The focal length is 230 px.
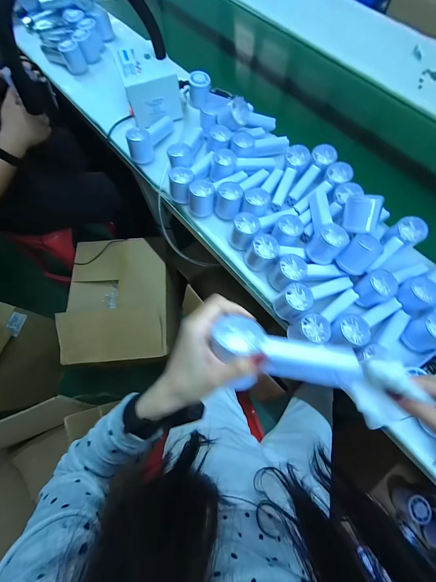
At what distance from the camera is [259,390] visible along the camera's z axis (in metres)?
1.008

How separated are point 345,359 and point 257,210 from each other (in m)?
0.358

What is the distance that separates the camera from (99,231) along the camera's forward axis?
1.038m

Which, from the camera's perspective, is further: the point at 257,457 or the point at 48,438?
the point at 48,438

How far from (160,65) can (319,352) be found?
72.6cm

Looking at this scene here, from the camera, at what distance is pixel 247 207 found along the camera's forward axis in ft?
1.644

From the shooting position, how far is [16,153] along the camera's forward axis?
0.611 m

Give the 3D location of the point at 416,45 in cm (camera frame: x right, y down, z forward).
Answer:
(63.2, -78.2, 74.1)

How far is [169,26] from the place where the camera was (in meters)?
1.146

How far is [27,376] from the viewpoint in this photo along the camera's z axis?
850 mm

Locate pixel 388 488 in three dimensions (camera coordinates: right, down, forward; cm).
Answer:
(45.2, 52.4, 61.7)

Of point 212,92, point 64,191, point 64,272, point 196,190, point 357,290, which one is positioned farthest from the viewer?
point 64,272

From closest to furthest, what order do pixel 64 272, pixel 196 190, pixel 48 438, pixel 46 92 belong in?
pixel 196 190, pixel 46 92, pixel 48 438, pixel 64 272

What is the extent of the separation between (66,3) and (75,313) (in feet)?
3.222

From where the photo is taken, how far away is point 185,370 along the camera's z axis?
0.776ft

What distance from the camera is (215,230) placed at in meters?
0.526

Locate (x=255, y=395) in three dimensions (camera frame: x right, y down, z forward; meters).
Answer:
(0.162, 0.455, 1.010)

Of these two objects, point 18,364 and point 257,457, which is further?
point 18,364

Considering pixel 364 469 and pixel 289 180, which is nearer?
pixel 289 180

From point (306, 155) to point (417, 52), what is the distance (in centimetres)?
64.6

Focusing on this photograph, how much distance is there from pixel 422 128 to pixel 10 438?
153.6 centimetres

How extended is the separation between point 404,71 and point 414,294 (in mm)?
802

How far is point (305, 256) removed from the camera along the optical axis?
45.7 centimetres
